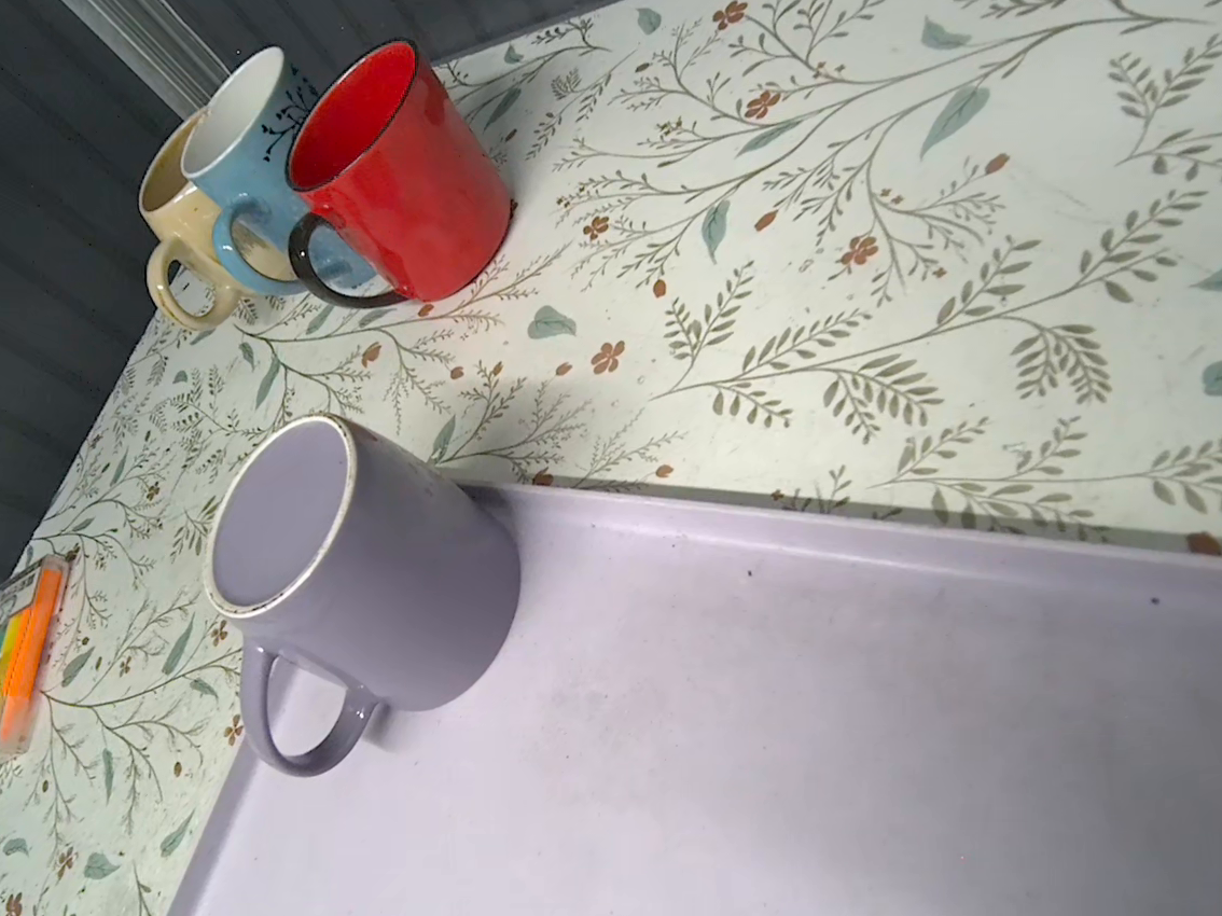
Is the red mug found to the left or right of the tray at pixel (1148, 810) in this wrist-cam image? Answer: left
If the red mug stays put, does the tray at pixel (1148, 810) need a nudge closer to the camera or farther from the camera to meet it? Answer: farther
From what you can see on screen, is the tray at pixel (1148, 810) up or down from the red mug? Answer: down
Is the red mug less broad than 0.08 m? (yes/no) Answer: no
